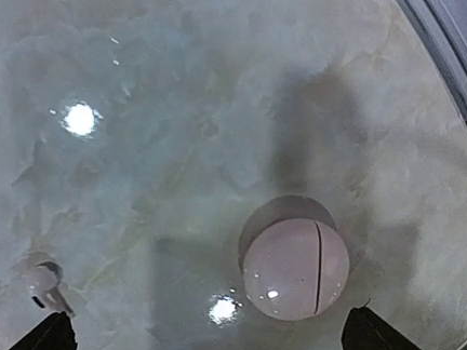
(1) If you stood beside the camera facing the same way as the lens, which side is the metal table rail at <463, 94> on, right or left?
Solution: right
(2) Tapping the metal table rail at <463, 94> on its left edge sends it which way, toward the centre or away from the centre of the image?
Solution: away from the centre
